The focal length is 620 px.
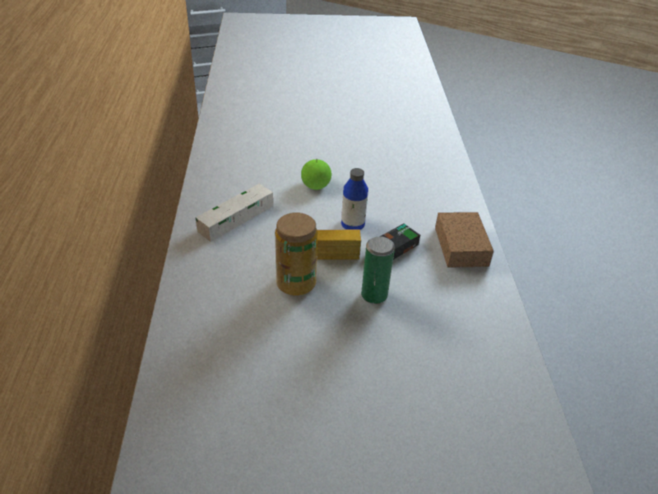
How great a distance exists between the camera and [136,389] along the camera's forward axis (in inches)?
40.99

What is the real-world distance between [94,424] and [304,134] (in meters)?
0.882

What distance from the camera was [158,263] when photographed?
1837mm

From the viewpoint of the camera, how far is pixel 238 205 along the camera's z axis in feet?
4.464

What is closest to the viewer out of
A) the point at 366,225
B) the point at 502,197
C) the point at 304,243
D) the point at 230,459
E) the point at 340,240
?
the point at 230,459

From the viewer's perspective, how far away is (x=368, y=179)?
1.527 m

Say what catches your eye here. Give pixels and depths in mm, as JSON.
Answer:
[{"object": "block", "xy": [339, 244], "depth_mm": 1273}, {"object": "bottle", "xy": [354, 201], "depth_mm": 1319}, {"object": "box", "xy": [234, 212], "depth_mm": 1340}, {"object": "jar", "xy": [296, 253], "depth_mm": 1138}]

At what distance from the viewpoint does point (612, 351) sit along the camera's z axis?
1986 mm

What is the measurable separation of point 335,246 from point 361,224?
0.394ft

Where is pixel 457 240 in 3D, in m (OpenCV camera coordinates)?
(0.269, -0.015, 1.295)

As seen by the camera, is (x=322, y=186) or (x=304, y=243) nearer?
(x=304, y=243)

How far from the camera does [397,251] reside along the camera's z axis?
130.0cm

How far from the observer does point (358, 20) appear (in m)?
2.289

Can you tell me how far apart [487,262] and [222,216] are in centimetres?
56.7

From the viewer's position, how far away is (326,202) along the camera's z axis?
1.450 metres

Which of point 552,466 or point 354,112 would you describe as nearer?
point 552,466

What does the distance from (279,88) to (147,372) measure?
1.067 meters

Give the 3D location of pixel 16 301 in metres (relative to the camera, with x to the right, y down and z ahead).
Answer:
(-0.455, 0.080, 0.904)
